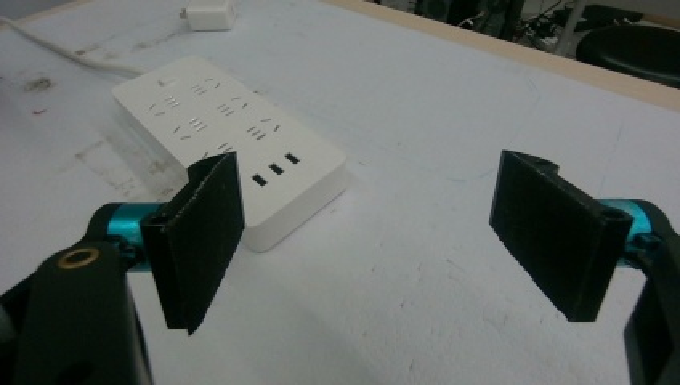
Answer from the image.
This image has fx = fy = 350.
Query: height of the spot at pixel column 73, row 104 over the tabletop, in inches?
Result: 0.0
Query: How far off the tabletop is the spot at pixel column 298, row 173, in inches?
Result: 1.2
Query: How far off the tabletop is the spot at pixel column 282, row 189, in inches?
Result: 1.2
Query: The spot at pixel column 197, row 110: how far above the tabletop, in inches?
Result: 1.1
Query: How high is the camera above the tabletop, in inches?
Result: 7.6
